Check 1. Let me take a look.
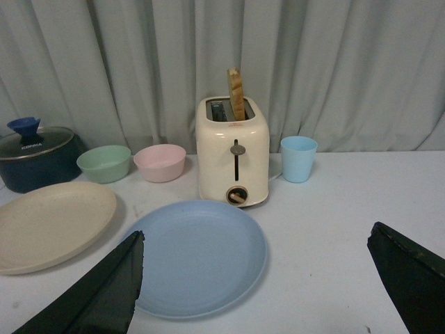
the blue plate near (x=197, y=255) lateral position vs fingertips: left 4.7 cm
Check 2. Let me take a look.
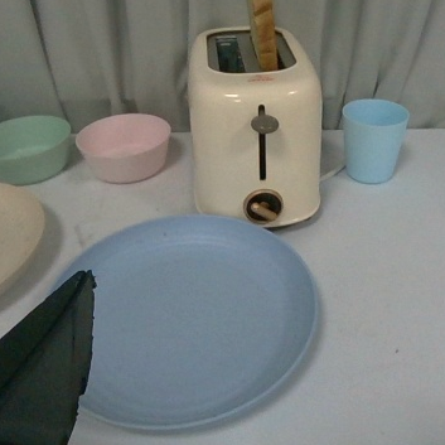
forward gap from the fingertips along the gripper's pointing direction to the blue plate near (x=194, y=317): 22.4 cm
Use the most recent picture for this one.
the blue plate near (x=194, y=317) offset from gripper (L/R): left 4.5 cm
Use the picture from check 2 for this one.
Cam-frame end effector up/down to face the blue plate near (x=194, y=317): down
